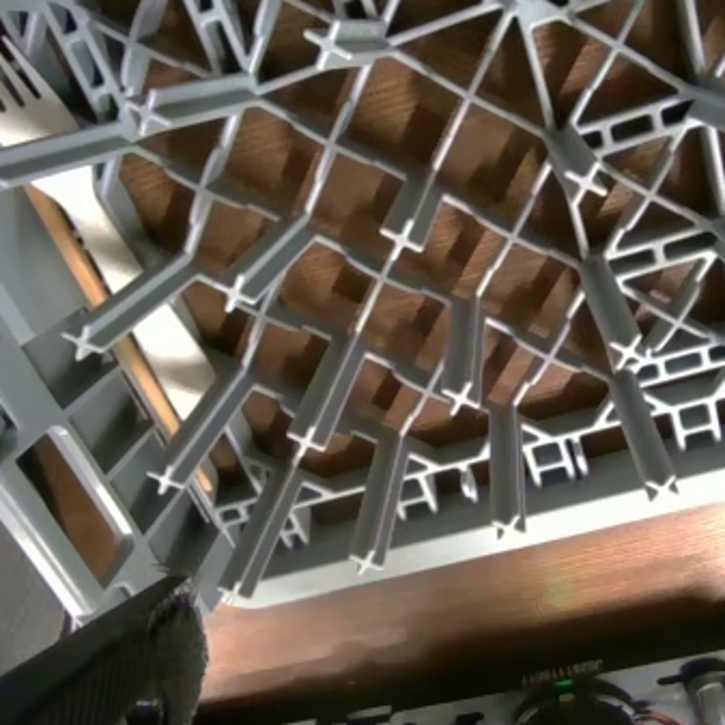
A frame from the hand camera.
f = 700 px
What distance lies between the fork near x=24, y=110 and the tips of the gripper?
Distance from the claw tips to the fork near x=24, y=110 is estimated at 25.0 cm.
